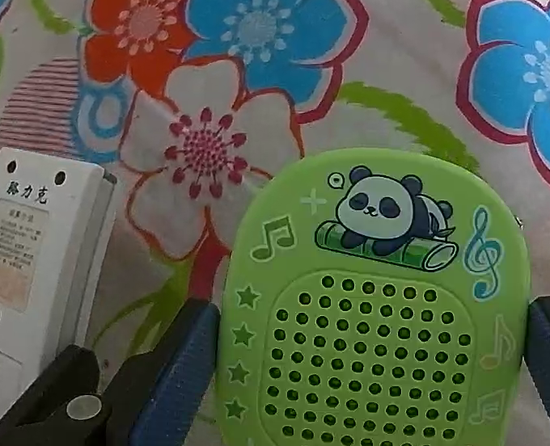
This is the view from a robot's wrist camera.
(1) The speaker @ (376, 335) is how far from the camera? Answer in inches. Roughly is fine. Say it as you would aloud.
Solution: four inches
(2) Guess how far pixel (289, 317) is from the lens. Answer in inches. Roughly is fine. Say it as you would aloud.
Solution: five inches
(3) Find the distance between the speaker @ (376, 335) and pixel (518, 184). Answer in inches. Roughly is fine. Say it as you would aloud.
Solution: three inches
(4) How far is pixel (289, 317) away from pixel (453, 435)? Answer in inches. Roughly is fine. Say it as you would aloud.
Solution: two inches
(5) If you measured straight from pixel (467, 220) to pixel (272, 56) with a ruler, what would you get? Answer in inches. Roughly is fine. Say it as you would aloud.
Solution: four inches
